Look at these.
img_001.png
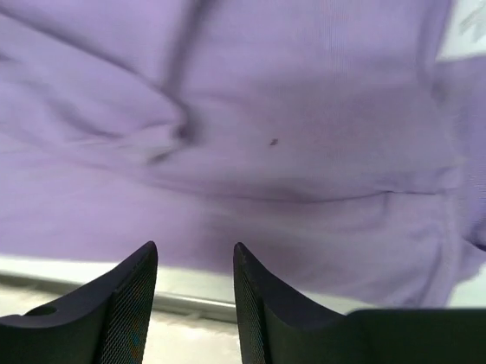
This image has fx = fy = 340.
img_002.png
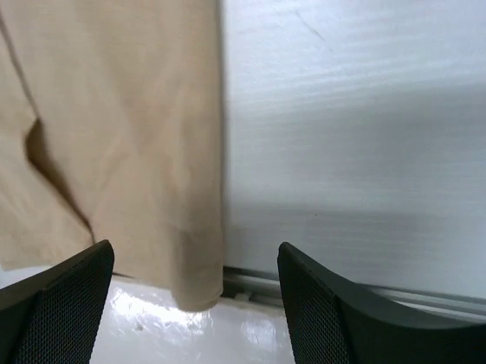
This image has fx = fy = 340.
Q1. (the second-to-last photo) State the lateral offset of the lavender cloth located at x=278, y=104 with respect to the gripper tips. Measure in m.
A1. Right: 0.040 m

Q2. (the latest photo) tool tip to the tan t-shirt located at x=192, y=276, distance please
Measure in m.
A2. Roughly 0.051 m

